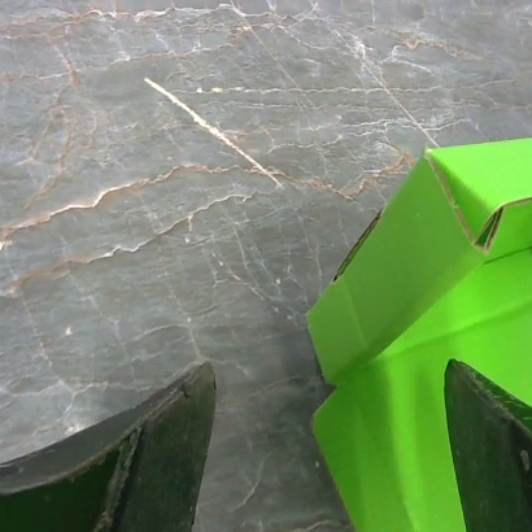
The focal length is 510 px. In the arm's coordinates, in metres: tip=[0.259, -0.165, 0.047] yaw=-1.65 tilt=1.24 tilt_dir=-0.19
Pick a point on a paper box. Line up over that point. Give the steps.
Paper box: at (491, 227)
Spot straight below the gripper: (297, 401)
Error right in the image: about 0.018 m
Error up in the image: about 0.019 m
Image right, in the arm's axes = (cos(yaw), sin(yaw)) = (cos(-1.65), sin(-1.65)) = (-0.079, -0.997)
Image up, in the arm's axes = (-sin(yaw), cos(yaw)) = (0.997, -0.079)
Move = error right * image right + error up * image up = 0.018 * (-0.079, -0.997) + 0.019 * (0.997, -0.079) = (0.018, -0.019) m
Target = tip + move = (0.259, -0.165) + (0.018, -0.019) = (0.277, -0.184) m
Length of the move = sqrt(0.018^2 + (-0.019)^2) = 0.026 m
Lined up to begin with (within 0.02 m)? 0.026 >= 0.02, so no
